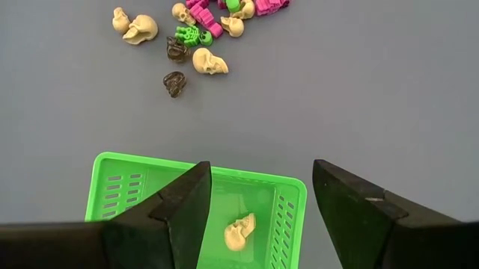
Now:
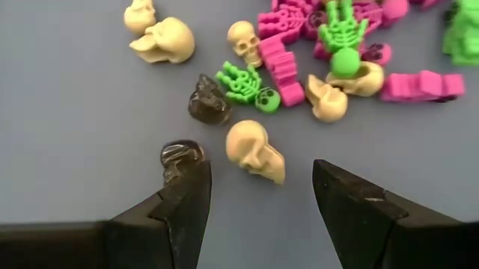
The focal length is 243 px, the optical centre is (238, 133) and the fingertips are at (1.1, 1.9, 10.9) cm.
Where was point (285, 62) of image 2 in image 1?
[206, 14]
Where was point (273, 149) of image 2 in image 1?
[216, 56]
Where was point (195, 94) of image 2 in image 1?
[169, 46]
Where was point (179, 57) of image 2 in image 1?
[152, 34]
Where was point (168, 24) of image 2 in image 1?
[140, 18]
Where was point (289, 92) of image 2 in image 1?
[214, 29]
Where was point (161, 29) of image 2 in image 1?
[137, 22]
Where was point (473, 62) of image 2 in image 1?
out of view
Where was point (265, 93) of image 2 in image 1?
[202, 33]
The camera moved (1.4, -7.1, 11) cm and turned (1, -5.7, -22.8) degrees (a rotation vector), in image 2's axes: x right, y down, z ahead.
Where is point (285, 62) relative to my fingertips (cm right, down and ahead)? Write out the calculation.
Match in image 1: (206, 14)
Lens distortion: small
Corrected for the turn = (206, 14) rotated by (-1, 5.7, 22.8) degrees = (277, 21)
Parallax in y = 21 − 62 = -41 px
Pixels from centre = 21 − 133 = -112 px
Depth = (focal length × move down − pixels from centre × move ahead) / parallax = (243 × (-7.1) − (-112) × 11) / (-41) = (-1725.3 − (-1232)) / (-41) = -493.3 / (-41) = 12.0 cm
Right of the camera = (x − centre x) × depth / focal length = (285 − 238) × 12.0 / 243 = 2.3 cm
Down from the camera = (y − centre y) × depth / focal length = (62 − 133) × 12.0 / 243 = -3.5 cm
From the fingertips = (right, down, depth) − fingertips = (2.3, -3.5, 12.0) − (1.1, 1.9, 10.9) = (1.2, -5.4, 1.1) cm
Is that point where the fingertips would close? no
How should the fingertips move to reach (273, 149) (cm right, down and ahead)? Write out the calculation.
Match in image 1: (216, 56)
Lens distortion: small
Corrected for the turn = (216, 56) rotated by (-1, 5.7, 22.8) degrees = (270, 63)
Parallax in y = 63 − 149 = -86 px
Pixels from centre = 63 − 133 = -70 px
Depth = (focal length × move down − pixels from centre × move ahead) / parallax = (243 × (-7.1) − (-70) × 11) / (-86) = (-1725.3 − (-770)) / (-86) = -955.3 / (-86) = 11.1 cm
Right of the camera = (x − centre x) × depth / focal length = (273 − 238) × 11.1 / 243 = 1.6 cm
Down from the camera = (y − centre y) × depth / focal length = (149 − 133) × 11.1 / 243 = 0.7 cm
From the fingertips = (right, down, depth) − fingertips = (1.6, 0.7, 11.1) − (1.1, 1.9, 10.9) = (0.5, -1.2, 0.2) cm
Is that point where the fingertips would close? maybe
